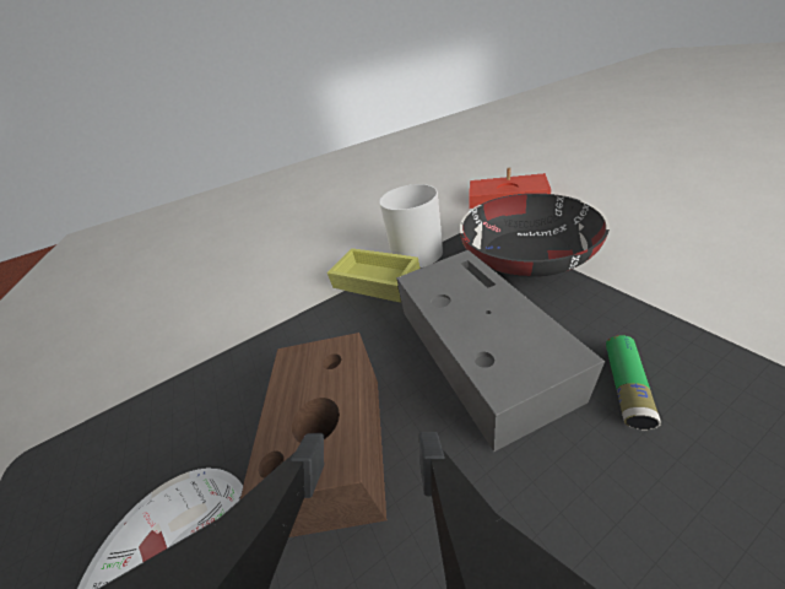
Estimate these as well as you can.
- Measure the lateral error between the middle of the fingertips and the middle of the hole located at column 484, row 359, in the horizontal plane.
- 0.097 metres
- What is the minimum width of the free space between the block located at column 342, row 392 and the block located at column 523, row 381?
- 0.052 metres
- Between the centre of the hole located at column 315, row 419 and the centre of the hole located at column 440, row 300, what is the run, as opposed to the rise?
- 0.131 metres
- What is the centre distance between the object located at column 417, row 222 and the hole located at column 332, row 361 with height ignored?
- 0.221 metres
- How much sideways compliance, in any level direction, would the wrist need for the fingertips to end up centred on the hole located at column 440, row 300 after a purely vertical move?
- 0.145 metres
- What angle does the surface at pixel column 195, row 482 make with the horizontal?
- 67 degrees
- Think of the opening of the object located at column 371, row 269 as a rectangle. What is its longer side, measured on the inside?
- 0.085 metres
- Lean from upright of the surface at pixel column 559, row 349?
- 90 degrees
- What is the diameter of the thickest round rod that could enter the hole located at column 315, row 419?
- 0.028 metres
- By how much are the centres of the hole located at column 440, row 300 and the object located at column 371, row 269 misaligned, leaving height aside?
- 0.125 metres
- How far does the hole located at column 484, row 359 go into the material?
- 0.005 metres
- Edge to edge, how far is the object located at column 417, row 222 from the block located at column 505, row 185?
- 0.100 metres
